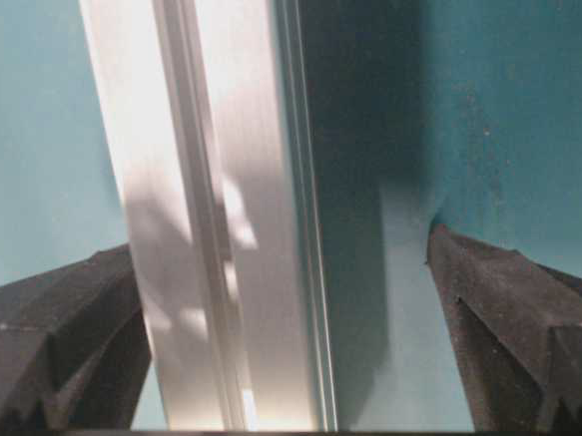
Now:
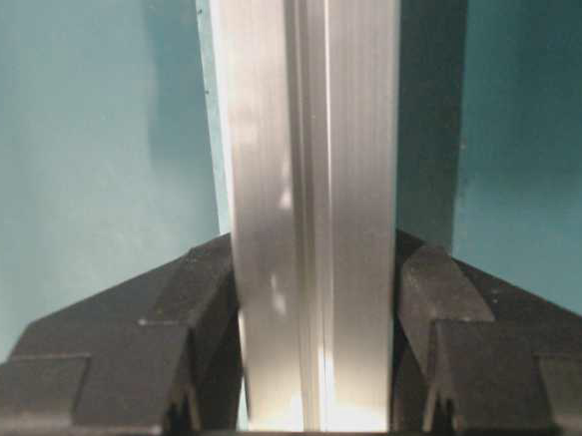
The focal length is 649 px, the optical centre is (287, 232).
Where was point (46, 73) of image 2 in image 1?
[31, 127]
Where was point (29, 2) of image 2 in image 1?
[2, 59]
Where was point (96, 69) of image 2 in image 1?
[78, 113]
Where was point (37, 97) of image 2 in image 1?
[26, 153]
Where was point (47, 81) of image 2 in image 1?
[33, 135]
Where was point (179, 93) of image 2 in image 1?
hidden
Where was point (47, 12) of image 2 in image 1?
[20, 65]
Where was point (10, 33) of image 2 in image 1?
out of view
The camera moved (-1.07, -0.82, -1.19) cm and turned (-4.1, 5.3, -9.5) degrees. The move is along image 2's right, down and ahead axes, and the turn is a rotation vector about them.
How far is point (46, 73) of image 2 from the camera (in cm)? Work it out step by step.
In image 1: (31, 127)
Lens distortion: small
Corrected for the turn = (31, 127) rotated by (4.1, -5.3, 9.5) degrees = (-20, 25)
Disparity in x = -20 − 46 = -66 px
Pixels from centre = -20 − 287 = -307 px
Depth = (focal length × move right − pixels from centre × move ahead) / disparity = (649 × (-1.07) − (-307) × (-1.19)) / (-66) = (-694.43 − 365.33) / (-66) = -1059.76 / (-66) = 16.1 cm
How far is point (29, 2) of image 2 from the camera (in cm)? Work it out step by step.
In image 1: (2, 59)
Lens distortion: small
Corrected for the turn = (2, 59) rotated by (4.1, -5.3, 9.5) degrees = (-42, -54)
Disparity in x = -42 − 29 = -71 px
Pixels from centre = -42 − 287 = -329 px
Depth = (focal length × move right − pixels from centre × move ahead) / disparity = (649 × (-1.07) − (-329) × (-1.19)) / (-71) = (-694.43 − 391.51) / (-71) = -1085.94 / (-71) = 15.3 cm
